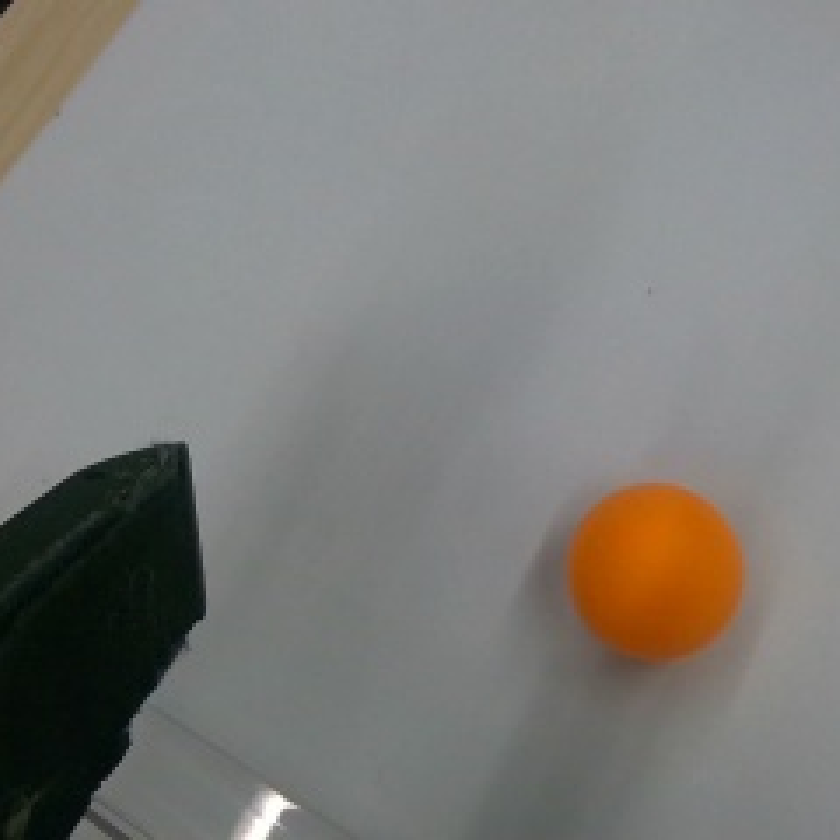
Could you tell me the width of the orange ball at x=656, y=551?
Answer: about 1.5 inches
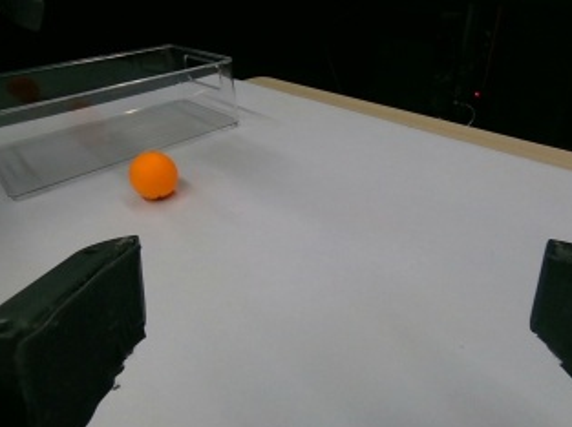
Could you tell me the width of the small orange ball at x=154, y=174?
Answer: about 1.6 inches
